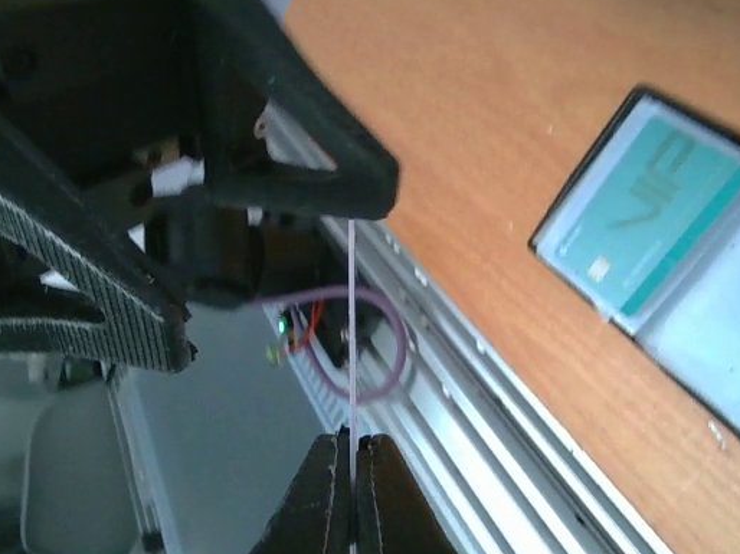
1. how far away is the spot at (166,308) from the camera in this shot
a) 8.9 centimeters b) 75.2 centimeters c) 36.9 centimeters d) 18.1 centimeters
a)
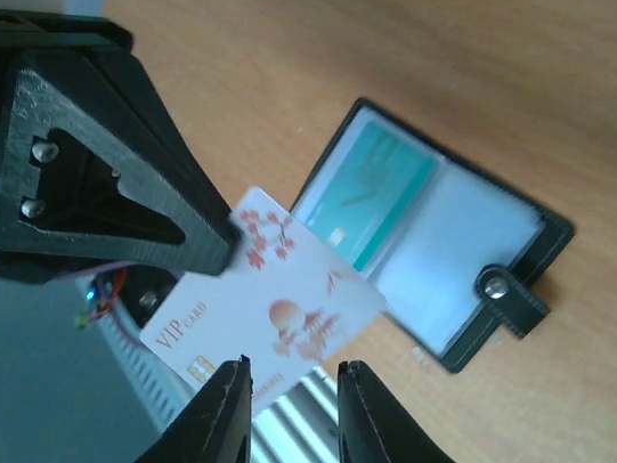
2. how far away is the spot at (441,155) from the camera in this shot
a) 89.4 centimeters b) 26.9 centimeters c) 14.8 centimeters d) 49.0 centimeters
b)
